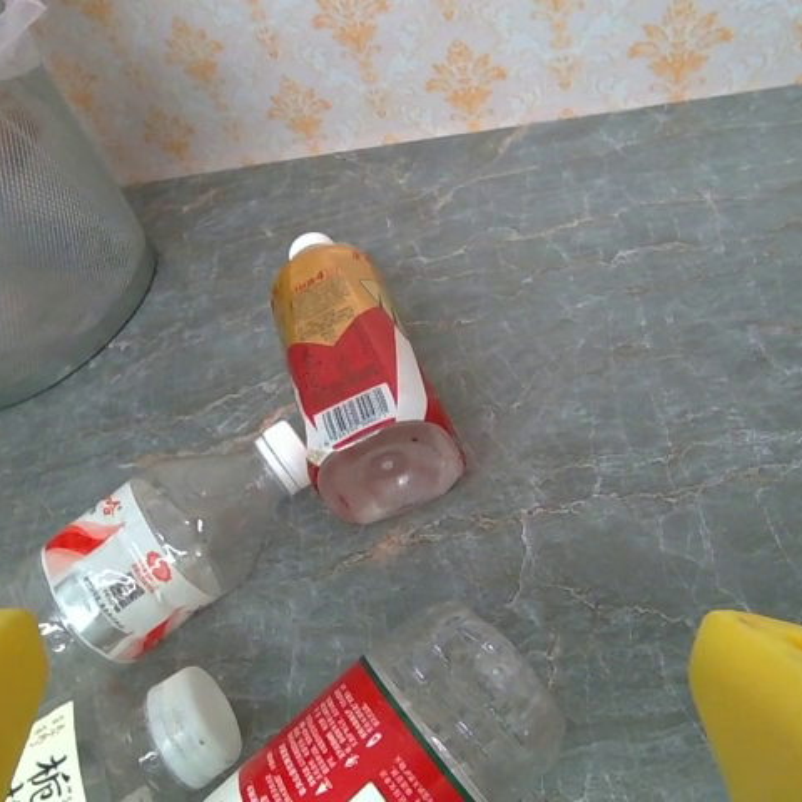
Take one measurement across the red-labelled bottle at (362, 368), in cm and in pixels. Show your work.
Actual span ≈ 5.4 cm
Opposite edges: (297, 396), (411, 349)
Span in pixels = √((411 − 297)² + (396 − 349)²) = 123 px
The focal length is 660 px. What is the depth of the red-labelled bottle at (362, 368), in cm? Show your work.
Depth = focal length × actual span ÷ span in pixels = 660 × 5.4 ÷ 123 = 29.0 cm
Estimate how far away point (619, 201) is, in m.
0.39
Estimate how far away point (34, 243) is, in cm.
41.6
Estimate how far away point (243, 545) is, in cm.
29.4
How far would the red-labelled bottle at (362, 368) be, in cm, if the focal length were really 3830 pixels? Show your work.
Depth = focal length × actual span ÷ span in pixels = 3830 × 5.4 ÷ 123 = 168.1 cm
